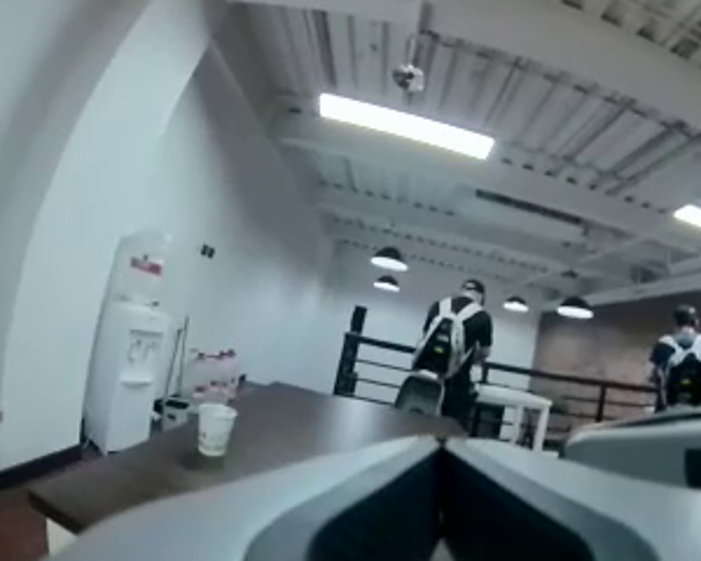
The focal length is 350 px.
Q: Estimate the camera's range to the spot at pixel (533, 157). Roughly is fine.
A: 2.8 metres.
Q: Say how far the spot at pixel (456, 162) is from the spot at pixel (496, 298). Roughly is fine.
A: 2.5 metres.
Q: distance from camera to the spot at pixel (573, 181)? Roughly is fine.
A: 2.9 metres.
Q: Estimate the real-world distance between the spot at pixel (321, 227) and the spot at pixel (533, 157). Roughly is fine.
A: 3.1 metres.
